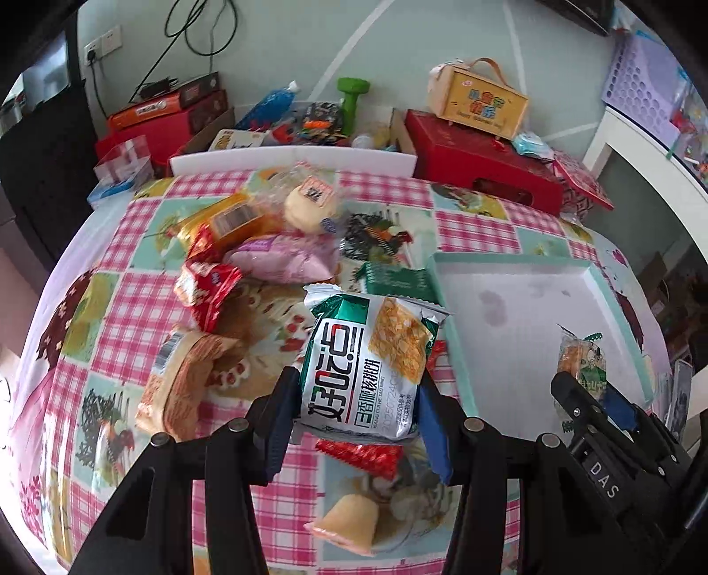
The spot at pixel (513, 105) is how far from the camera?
Approximately 0.411 m.
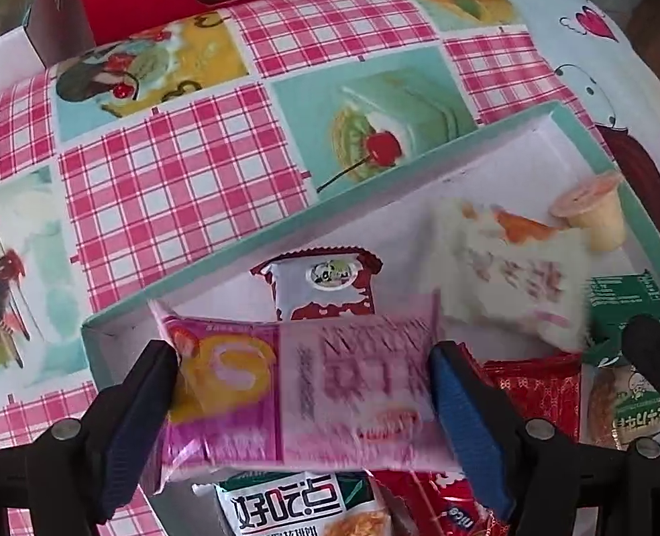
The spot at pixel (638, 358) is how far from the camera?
Approximately 0.120 m.
